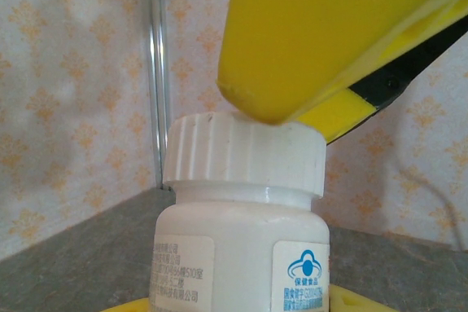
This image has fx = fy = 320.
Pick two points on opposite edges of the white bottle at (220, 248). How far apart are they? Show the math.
True size ≈ 4.2 cm
Endpoints: (154, 247), (329, 251)
Size in pixels = √((329 - 154)² + (251 - 247)²) = 175 px
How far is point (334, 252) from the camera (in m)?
0.533
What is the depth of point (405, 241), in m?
0.570
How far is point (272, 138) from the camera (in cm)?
7.1
